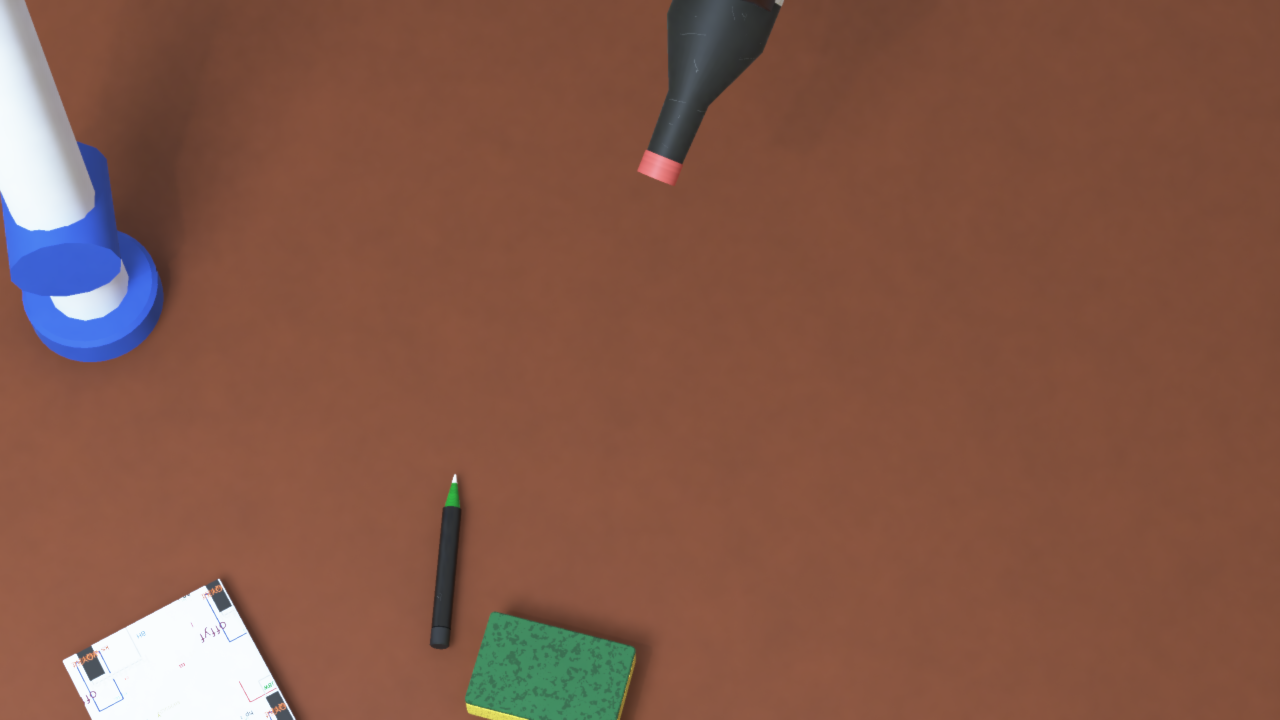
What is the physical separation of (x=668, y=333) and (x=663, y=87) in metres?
0.23

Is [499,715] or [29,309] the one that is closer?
[499,715]

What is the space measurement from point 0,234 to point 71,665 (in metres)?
0.39

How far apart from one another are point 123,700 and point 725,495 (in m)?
0.49

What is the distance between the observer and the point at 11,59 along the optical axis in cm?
159.1

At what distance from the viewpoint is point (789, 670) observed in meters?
1.84

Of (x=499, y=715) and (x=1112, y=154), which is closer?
(x=499, y=715)

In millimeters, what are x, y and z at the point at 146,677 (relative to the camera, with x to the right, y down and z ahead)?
(-376, 242, 1822)

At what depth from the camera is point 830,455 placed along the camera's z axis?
1918mm

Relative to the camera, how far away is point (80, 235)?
1.79 metres

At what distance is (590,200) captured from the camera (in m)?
2.02

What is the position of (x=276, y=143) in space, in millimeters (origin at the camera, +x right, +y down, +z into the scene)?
(-309, -184, 2037)

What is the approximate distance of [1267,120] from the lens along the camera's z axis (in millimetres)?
2052

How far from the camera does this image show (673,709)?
5.998 feet

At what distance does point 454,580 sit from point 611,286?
28.8 centimetres

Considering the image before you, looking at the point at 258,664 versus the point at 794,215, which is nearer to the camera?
the point at 258,664

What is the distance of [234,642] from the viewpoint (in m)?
1.83
